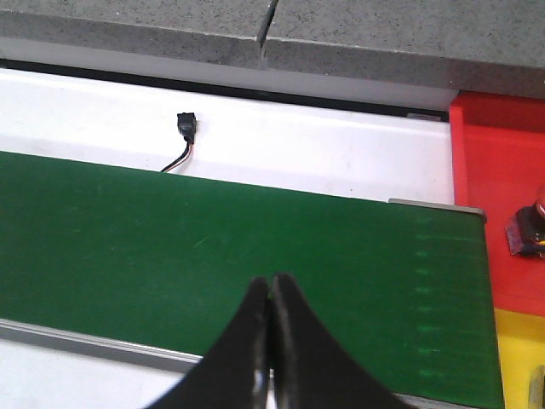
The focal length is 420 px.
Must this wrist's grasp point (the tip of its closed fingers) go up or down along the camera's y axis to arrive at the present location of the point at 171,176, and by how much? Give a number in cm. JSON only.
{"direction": "up", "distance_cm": 4.8}

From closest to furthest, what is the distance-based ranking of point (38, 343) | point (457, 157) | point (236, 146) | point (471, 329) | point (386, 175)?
1. point (471, 329)
2. point (38, 343)
3. point (457, 157)
4. point (386, 175)
5. point (236, 146)

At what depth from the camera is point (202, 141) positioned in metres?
0.494

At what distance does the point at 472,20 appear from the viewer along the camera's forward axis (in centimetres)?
45.5

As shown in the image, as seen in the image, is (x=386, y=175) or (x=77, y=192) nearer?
(x=77, y=192)

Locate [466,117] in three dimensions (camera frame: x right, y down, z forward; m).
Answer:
(0.225, -0.089, 0.484)

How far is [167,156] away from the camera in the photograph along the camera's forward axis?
0.482 metres

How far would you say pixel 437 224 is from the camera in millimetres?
342

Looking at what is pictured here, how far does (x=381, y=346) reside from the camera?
291 mm

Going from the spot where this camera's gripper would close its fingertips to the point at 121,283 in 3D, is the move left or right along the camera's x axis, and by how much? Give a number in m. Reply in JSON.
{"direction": "left", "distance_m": 0.116}

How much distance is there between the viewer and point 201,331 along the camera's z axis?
29.9 cm

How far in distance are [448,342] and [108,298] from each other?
245mm

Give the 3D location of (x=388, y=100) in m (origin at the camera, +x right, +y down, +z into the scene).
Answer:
(0.143, -0.112, 0.504)

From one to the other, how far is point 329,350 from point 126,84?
0.545 metres

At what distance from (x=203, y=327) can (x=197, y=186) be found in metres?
0.124

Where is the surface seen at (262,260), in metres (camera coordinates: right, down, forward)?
(-0.005, 0.051, 0.329)

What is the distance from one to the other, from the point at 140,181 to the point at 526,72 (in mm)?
385

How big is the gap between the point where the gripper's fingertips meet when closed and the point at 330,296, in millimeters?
204

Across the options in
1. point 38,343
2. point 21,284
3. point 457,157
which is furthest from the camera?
point 457,157

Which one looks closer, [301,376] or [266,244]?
[301,376]

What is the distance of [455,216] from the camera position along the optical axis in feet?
1.137

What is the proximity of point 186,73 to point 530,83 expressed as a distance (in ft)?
1.258

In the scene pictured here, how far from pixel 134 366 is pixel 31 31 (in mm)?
410

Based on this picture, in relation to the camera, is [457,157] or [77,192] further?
[457,157]

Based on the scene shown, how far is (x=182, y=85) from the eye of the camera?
54.9 cm

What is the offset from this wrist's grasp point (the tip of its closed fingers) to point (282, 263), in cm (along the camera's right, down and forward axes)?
(0.7, 2.2, 21.0)

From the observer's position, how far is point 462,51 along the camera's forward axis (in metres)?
0.426
